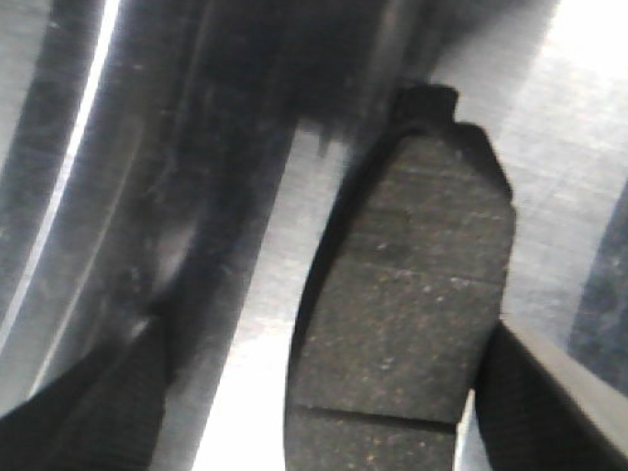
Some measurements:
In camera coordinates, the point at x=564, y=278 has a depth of 5.0 inches.
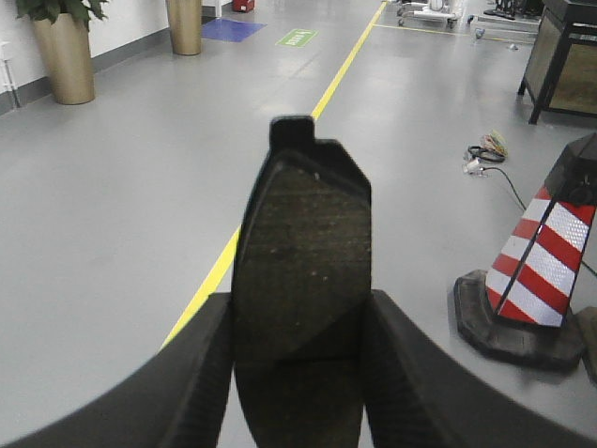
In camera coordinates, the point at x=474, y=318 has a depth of 58.1 inches.
